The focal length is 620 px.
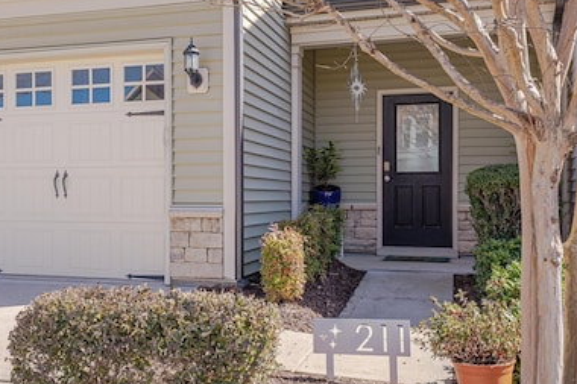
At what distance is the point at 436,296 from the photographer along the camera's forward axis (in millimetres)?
5847

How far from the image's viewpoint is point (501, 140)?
8.34 m

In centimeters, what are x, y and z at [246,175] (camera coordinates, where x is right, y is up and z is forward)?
(-41, 16, 594)

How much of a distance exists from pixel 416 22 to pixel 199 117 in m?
3.41

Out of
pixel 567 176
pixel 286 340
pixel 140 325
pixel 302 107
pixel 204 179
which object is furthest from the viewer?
pixel 302 107

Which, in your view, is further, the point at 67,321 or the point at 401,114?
the point at 401,114

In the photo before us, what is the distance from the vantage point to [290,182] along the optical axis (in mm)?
7642

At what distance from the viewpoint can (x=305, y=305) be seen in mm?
5452

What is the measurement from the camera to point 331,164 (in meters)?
8.57

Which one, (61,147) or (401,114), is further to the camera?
(401,114)

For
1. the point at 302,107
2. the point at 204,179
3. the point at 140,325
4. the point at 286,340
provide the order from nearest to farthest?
the point at 140,325 < the point at 286,340 < the point at 204,179 < the point at 302,107

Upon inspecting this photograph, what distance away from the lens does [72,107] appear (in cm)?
630

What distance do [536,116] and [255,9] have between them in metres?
4.28

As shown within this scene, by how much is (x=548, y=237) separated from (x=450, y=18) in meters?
0.99

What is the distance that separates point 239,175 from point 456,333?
3.06 meters

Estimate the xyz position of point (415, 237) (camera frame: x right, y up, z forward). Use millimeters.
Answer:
(1738, -626, 8692)

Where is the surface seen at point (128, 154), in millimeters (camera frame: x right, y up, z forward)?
(-1618, 383, 6140)

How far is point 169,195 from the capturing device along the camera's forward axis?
585cm

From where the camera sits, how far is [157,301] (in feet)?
9.41

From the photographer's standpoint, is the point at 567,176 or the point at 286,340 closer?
the point at 286,340

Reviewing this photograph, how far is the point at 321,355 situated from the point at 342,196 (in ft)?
16.1

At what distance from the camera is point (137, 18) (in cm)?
593

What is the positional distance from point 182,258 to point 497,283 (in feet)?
9.82
